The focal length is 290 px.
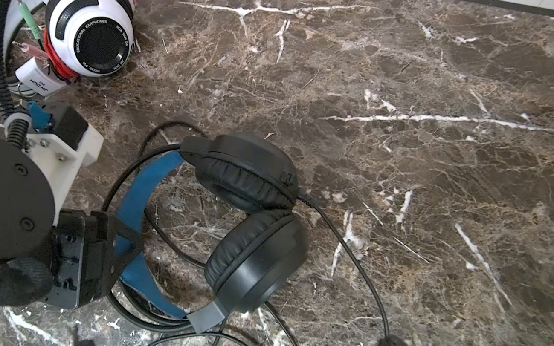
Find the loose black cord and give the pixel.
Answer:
(360, 269)

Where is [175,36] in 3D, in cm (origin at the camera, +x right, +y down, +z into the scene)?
(-15.0, -18.5, 41.2)

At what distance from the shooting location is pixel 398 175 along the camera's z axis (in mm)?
352

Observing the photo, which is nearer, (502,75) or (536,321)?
(536,321)

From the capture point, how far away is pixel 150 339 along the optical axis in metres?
0.277

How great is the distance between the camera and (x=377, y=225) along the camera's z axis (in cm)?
33.0

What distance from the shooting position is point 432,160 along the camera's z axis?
0.359 meters

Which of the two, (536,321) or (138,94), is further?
(138,94)

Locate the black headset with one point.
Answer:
(251,220)

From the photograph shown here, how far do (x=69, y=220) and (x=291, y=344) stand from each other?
0.230m

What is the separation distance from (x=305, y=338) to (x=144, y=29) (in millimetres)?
441

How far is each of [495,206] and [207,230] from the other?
314 millimetres

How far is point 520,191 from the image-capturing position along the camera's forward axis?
351 mm

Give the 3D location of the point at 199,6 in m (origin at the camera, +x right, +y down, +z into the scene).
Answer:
(-0.119, -0.234, 0.432)

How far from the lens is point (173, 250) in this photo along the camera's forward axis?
0.309 m

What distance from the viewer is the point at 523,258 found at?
326 millimetres

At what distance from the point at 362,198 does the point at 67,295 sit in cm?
29.6

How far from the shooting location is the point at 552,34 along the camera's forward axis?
1.398ft

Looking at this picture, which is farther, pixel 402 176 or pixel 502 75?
pixel 502 75
